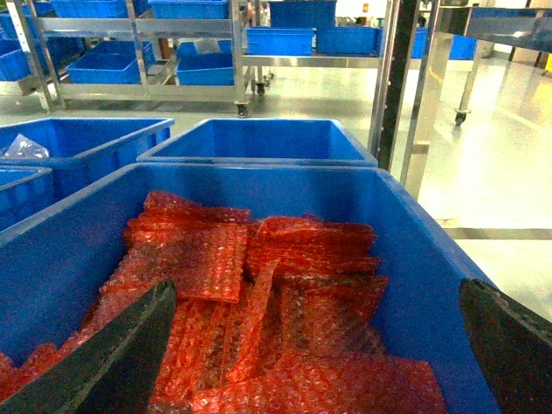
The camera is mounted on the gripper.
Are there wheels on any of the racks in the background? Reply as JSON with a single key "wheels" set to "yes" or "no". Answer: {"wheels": "yes"}
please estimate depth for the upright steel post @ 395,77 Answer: The upright steel post @ 395,77 appears at a camera distance of 696 mm.
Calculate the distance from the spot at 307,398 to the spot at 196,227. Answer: The segment joining the spot at 307,398 and the spot at 196,227 has a length of 267 mm.
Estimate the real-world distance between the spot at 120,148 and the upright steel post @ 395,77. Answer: A string stretched from the spot at 120,148 to the upright steel post @ 395,77 would measure 549 mm.
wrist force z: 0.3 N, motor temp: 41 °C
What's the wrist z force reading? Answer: The wrist z force reads 0.3 N.
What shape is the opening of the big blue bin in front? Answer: It's roughly rectangular.
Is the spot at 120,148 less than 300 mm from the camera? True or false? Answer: False.
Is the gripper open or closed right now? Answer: It's open, with the two dark fingers well apart.
